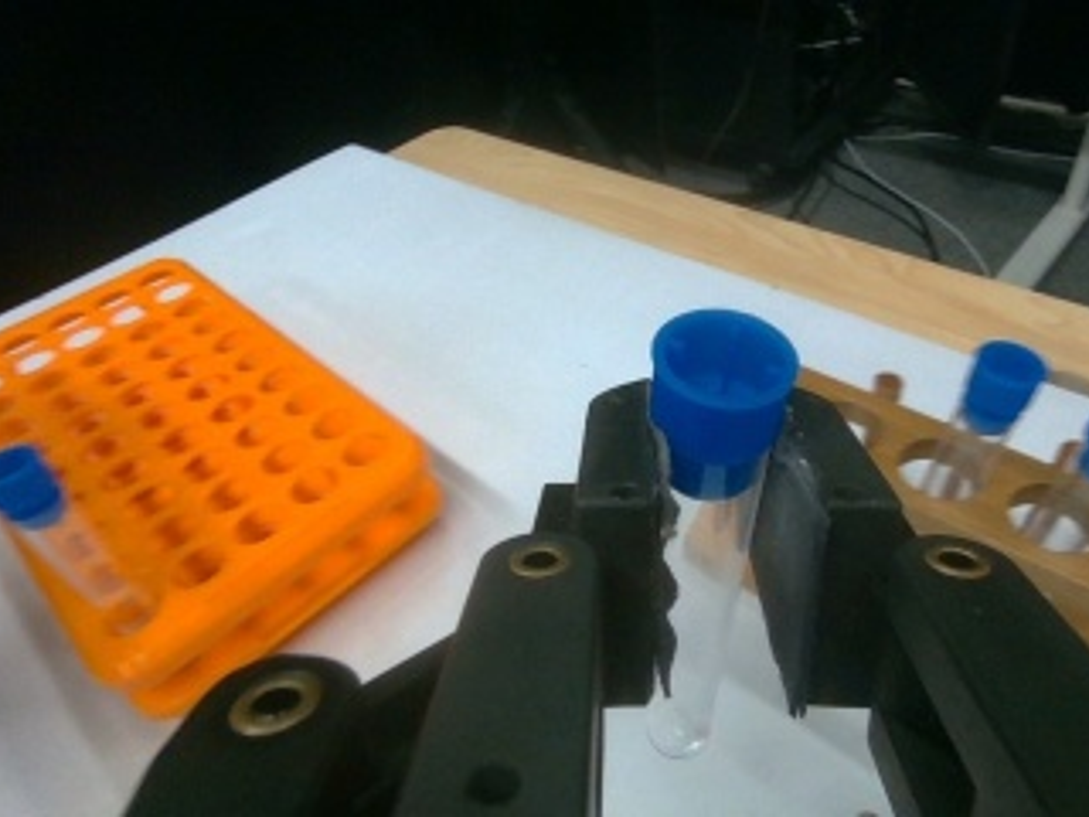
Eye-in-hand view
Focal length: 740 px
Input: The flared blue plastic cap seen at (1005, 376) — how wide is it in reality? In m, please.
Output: Looks like 0.014m.
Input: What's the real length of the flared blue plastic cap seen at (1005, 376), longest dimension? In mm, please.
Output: It comes to about 21mm.
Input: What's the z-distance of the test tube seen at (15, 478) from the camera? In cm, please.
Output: 18.9cm from the camera.
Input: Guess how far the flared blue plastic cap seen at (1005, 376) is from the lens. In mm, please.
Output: Around 169mm.
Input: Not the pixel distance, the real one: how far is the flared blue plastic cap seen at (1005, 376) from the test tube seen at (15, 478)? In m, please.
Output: Looks like 0.247m.
